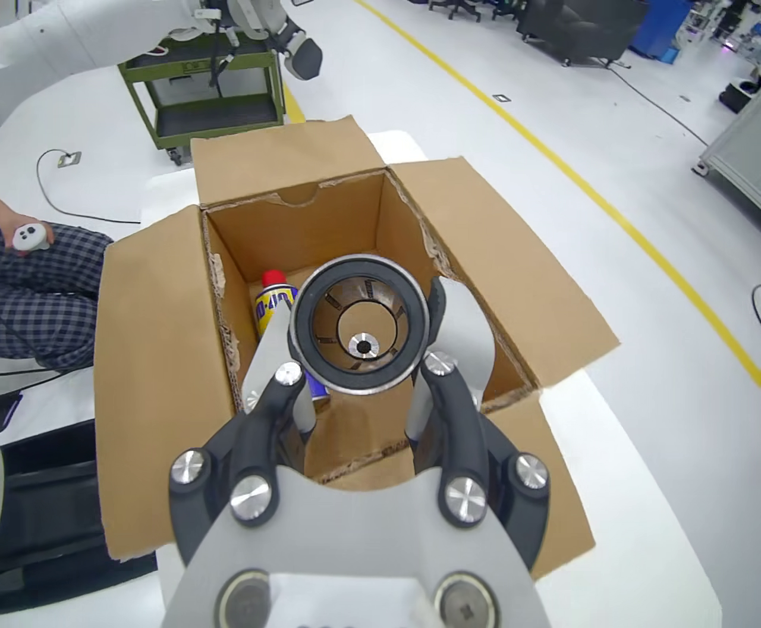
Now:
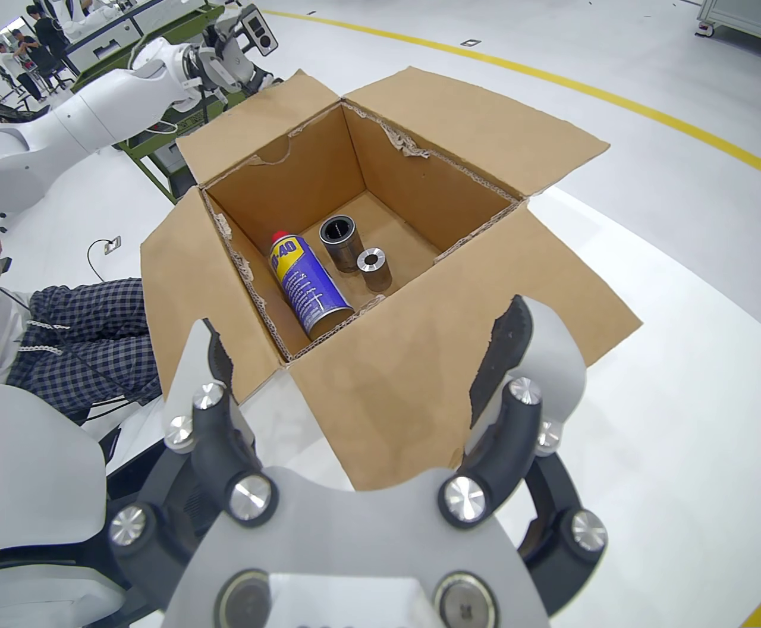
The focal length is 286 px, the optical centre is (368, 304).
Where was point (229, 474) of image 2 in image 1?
on the gripper
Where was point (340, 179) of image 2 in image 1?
[353, 233]
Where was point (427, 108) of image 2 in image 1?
[469, 225]
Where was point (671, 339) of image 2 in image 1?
[599, 503]
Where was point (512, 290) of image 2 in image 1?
hidden
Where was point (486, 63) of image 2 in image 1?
[511, 123]
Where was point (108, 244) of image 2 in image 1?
[64, 156]
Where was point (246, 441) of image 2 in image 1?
on the gripper
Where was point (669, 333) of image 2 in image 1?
[599, 497]
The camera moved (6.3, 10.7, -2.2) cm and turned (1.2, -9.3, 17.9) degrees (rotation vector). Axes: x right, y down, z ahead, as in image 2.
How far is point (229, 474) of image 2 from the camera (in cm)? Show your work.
Match in image 1: it moves with the camera, so can't triangulate
Depth ~ 6.5 cm
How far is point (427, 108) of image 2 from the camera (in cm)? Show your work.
Match in image 1: (469, 225)
Lens distortion: too large to triangulate
Depth ~ 32.1 cm
